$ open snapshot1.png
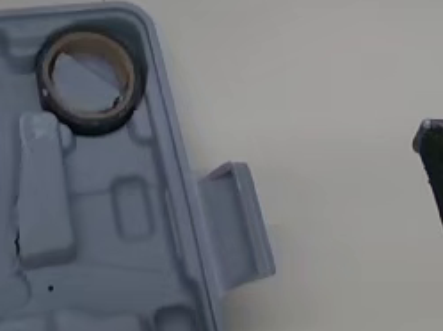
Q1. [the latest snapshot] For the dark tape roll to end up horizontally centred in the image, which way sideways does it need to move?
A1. right

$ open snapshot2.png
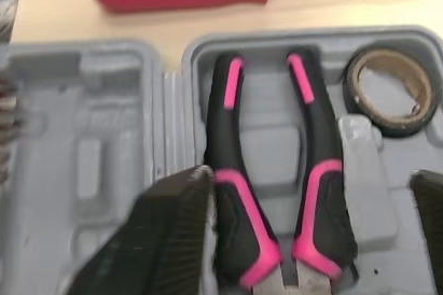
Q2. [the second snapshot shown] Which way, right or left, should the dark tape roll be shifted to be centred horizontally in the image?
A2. left

